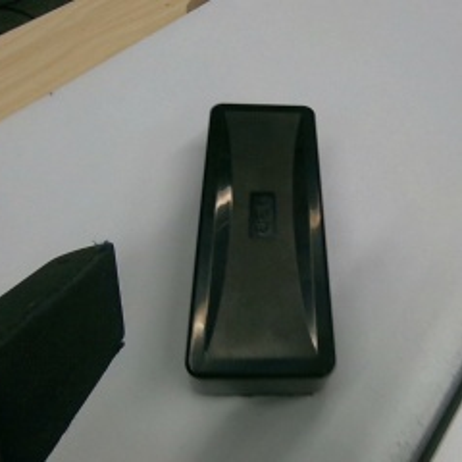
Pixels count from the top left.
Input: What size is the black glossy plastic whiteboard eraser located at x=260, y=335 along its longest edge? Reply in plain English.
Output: At its longest, the black glossy plastic whiteboard eraser located at x=260, y=335 measures roughly 12.5 centimeters.
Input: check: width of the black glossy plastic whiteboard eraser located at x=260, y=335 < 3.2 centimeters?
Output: No.
